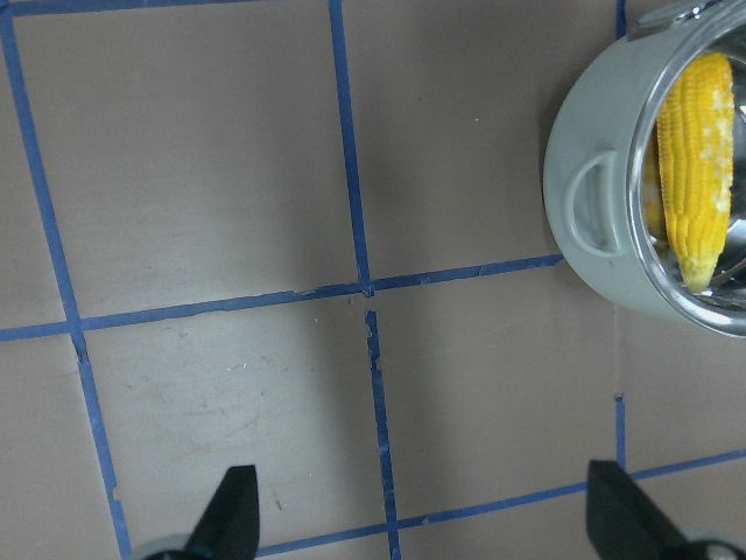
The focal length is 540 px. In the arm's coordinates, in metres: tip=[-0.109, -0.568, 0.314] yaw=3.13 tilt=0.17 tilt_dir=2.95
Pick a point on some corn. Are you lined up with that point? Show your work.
Corn: at (695, 117)
Spot straight below the gripper: (330, 298)
Offset right in the image ≈ 0.263 m
Offset up in the image ≈ 0.137 m
Image right, in the arm's axes = (cos(yaw), sin(yaw)) = (cos(3.13), sin(3.13)) = (-1.000, 0.012)
Image up, in the arm's axes = (-sin(yaw), cos(yaw)) = (-0.012, -1.000)
Move = offset right · image right + offset up · image up = 0.263 · (-1.000, 0.012) + 0.137 · (-0.012, -1.000) = (-0.265, -0.134) m
Target = tip + move = (-0.109, -0.568) + (-0.265, -0.134) = (-0.374, -0.702) m
Distance to move = √((-0.265)² + (-0.134)²) = 0.297 m
Lined up (within 0.02 m)? 0.297 ≥ 0.02, so no
